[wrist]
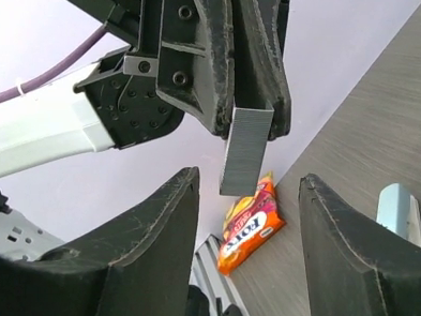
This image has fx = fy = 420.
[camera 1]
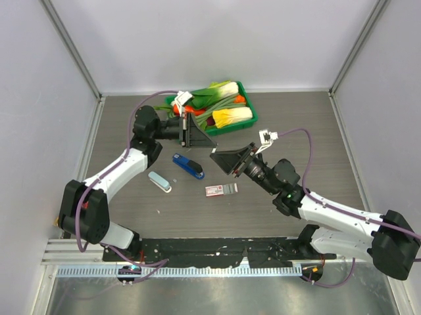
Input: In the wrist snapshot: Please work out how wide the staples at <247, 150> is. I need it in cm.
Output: 1.2
